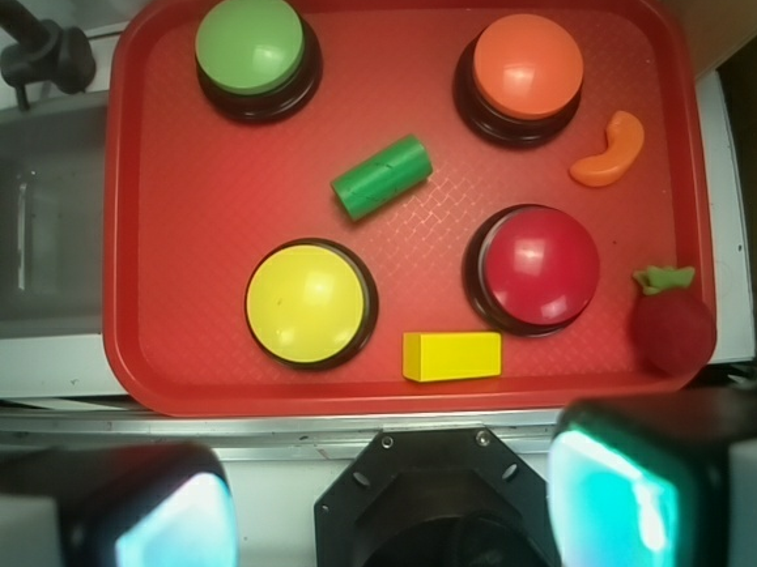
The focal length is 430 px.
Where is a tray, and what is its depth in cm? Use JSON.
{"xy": [143, 255], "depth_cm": 29.0}
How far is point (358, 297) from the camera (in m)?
0.262
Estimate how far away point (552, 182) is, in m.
0.295
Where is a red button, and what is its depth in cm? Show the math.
Location: (536, 267)
Edges: (496, 225), (583, 308)
Apparent span = √((583 - 496)² + (308 - 225)²) = 120 px
Real span ≈ 7.3 cm
Distance from the camera = focal length × real span / apparent span = 430 × 7.3 / 120 = 26.2 cm
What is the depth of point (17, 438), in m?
0.287
